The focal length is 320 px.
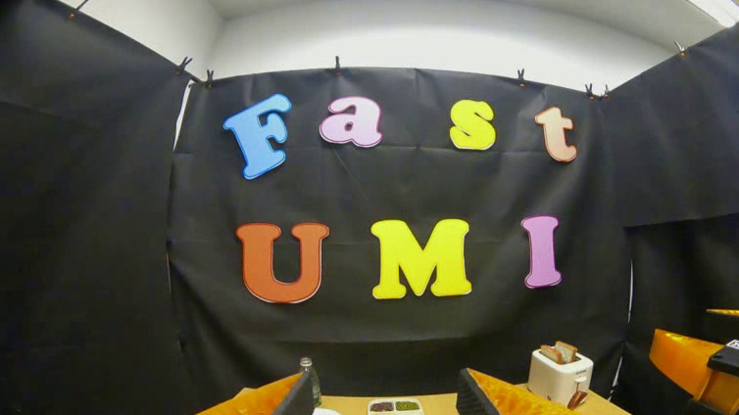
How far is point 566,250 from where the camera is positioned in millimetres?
936

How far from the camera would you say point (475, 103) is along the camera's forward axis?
108.8 centimetres

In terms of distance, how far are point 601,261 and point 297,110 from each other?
1.279m

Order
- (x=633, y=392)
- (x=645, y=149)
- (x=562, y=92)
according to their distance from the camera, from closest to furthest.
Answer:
(x=633, y=392)
(x=645, y=149)
(x=562, y=92)

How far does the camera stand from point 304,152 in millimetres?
1060

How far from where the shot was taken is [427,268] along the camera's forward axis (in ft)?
3.186

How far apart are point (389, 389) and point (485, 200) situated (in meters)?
0.795

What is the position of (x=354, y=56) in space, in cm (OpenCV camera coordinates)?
(-7.7, -73.5, 118.9)

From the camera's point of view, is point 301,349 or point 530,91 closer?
point 301,349

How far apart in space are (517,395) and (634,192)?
1.244 m

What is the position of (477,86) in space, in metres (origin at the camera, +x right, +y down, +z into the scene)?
(0.413, -0.557, 1.103)

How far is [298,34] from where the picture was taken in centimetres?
122.0

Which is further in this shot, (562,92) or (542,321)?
(562,92)

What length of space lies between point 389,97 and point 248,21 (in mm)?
998

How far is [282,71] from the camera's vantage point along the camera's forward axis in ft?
3.701

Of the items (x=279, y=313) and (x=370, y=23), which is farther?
(x=370, y=23)

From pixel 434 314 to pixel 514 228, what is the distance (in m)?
0.432

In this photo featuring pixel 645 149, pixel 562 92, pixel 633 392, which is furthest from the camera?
pixel 562 92

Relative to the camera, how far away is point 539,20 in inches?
52.00

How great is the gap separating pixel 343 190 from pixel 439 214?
1.085 feet

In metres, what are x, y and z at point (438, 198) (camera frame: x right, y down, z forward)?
(0.228, -0.037, 1.017)

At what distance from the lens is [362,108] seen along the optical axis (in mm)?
1089

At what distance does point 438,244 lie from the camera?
99.1 cm
